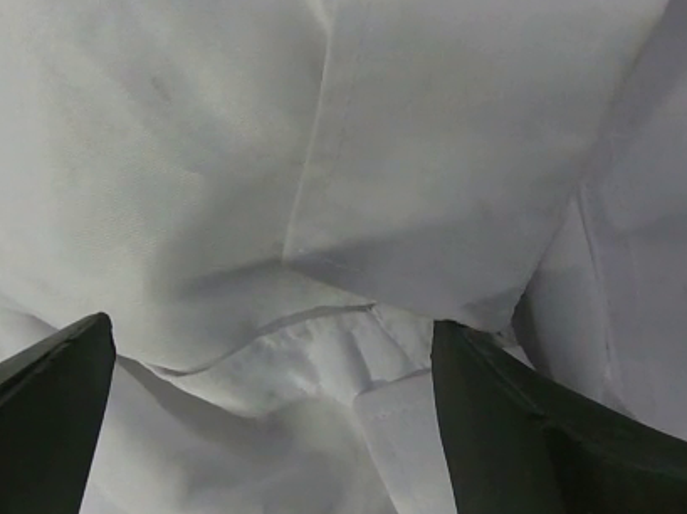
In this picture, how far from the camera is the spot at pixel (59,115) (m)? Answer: 0.152 metres.
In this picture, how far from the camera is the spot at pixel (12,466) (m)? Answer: 0.094 metres.
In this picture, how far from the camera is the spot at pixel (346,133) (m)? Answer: 0.128 metres.
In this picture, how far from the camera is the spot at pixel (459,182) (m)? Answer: 0.124 metres.
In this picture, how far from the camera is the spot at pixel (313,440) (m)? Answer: 0.182 metres.
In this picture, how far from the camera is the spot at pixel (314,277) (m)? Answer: 0.148 metres.
